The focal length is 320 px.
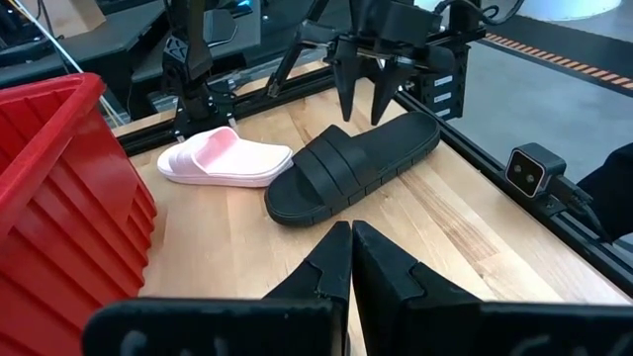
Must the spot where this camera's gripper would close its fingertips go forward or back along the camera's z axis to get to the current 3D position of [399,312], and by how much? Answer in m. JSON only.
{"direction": "back", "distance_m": 0.052}

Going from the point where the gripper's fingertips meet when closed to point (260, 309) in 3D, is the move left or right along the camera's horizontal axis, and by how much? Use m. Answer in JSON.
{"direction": "left", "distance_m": 0.016}

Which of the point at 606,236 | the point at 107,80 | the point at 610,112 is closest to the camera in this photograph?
the point at 606,236

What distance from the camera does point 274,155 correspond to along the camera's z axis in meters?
0.489

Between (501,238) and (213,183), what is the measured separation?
405 millimetres

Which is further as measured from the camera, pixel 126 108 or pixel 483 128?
pixel 483 128

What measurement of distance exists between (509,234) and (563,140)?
1.704 metres

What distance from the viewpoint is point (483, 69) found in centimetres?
236.9

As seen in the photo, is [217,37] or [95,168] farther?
[217,37]

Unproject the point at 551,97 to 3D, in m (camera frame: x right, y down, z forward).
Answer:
(1.422, -0.516, 1.945)

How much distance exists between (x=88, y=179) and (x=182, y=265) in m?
0.147

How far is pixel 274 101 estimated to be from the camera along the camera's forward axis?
67.6 cm

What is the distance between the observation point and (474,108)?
79.63 inches

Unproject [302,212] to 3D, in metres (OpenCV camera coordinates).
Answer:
(-0.021, 0.037, 0.386)

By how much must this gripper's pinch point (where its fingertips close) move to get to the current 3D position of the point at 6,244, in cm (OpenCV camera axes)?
(-22.3, 2.4, 10.6)

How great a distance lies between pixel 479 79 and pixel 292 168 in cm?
228.2

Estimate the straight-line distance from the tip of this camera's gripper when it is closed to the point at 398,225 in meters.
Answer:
0.279

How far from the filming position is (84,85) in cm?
36.7

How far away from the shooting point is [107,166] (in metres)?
0.380

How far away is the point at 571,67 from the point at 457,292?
108.35 inches

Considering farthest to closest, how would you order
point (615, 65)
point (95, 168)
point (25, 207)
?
point (615, 65) → point (95, 168) → point (25, 207)

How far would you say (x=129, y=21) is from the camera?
1067 mm

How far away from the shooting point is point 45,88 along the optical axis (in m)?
0.395

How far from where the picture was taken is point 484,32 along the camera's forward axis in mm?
705

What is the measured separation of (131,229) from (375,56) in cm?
36.5

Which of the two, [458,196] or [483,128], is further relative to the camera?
[483,128]

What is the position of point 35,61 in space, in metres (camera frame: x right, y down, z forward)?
(-0.770, -0.324, 0.858)
